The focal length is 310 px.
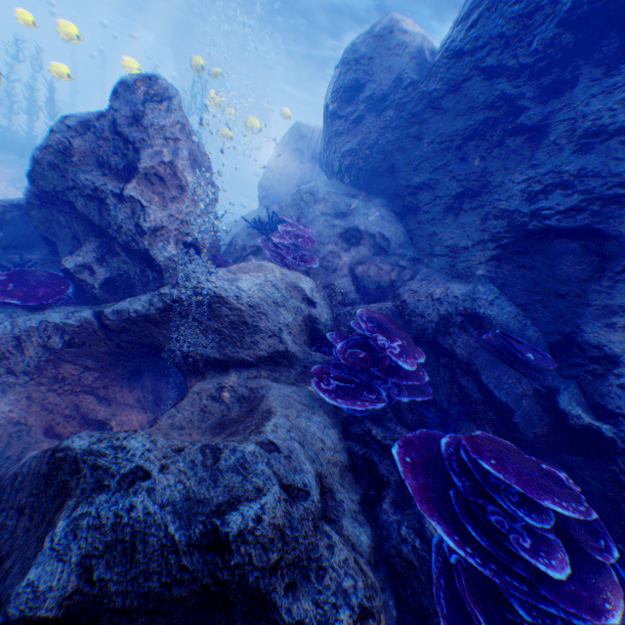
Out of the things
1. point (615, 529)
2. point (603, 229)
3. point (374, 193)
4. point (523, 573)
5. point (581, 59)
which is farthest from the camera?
point (374, 193)

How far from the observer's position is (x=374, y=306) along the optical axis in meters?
5.06

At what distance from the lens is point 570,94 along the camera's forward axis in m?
4.21

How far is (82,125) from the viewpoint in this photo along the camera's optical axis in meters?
4.48

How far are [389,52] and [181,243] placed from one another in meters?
6.11

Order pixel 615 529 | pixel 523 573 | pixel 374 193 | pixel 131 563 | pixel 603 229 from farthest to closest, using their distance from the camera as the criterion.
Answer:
pixel 374 193 → pixel 603 229 → pixel 615 529 → pixel 523 573 → pixel 131 563

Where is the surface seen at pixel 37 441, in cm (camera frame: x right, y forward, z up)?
(-312, 354, -147)

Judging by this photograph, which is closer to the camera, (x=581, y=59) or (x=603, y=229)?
(x=603, y=229)

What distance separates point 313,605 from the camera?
1945 mm

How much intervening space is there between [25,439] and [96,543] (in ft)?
9.19

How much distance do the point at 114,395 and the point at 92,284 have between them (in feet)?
5.61

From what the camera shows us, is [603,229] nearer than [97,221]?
Yes

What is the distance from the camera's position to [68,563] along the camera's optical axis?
5.40 feet

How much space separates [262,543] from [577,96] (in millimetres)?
6124

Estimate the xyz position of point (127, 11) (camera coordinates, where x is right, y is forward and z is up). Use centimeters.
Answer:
(-1971, 3328, 3209)

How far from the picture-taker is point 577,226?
150 inches

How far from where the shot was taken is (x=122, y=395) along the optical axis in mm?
4648

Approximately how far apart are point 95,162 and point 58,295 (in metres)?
2.00

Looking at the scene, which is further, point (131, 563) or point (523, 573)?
point (523, 573)

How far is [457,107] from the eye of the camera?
5348 mm

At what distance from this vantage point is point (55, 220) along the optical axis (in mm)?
5309

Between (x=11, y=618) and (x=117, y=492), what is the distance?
0.64 metres

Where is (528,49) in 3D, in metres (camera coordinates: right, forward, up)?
(3.13, 4.52, 3.81)
